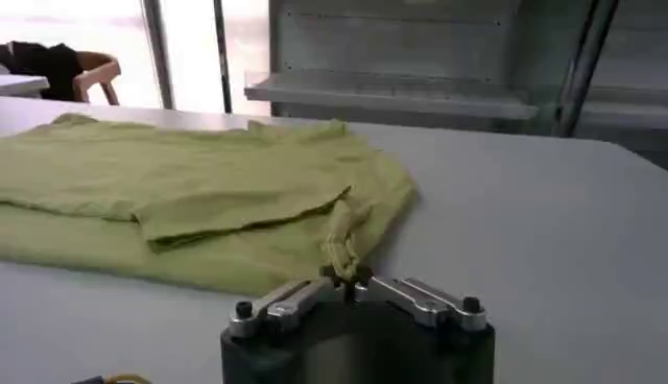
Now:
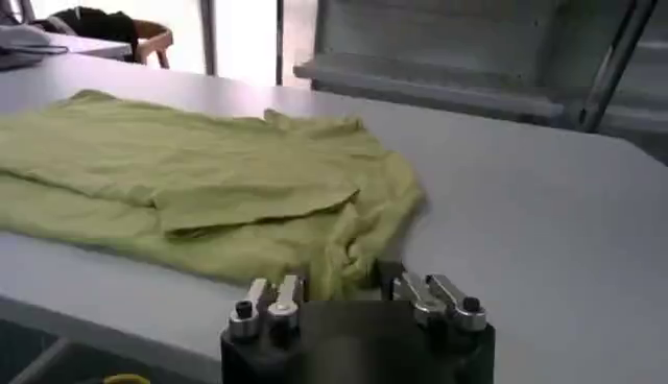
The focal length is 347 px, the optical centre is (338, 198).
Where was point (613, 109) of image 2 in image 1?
[590, 105]
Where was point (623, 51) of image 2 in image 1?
[593, 44]
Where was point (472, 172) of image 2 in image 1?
[432, 210]
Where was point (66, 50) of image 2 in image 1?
out of view
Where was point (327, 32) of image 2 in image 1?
[282, 50]
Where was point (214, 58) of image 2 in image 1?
[169, 86]
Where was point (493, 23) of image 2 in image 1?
[454, 26]
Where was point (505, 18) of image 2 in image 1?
[466, 20]
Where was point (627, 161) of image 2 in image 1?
[623, 170]
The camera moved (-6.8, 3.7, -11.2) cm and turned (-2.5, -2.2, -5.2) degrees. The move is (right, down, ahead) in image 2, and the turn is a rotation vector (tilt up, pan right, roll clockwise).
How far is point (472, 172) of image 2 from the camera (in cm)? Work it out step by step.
Match in image 1: (432, 210)
Lens distortion: small
With the camera's turn undone = (432, 210) rotated by (2.5, 2.2, 5.2) degrees = (446, 204)
Shift in y = 204 - 172 = 32 px
Pixels from centre = 204 - 198 = 6 px
Depth = (focal length * move down - pixels from centre * move ahead) / shift = (347 * 3.7 - 6 * (-11.2)) / 32 = (1283.9 - (-67.2)) / 32 = 1351.1 / 32 = 42.2 cm
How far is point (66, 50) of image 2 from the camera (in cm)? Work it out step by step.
Match in image 1: out of view, so can't triangulate
Estimated depth: about 81.2 cm
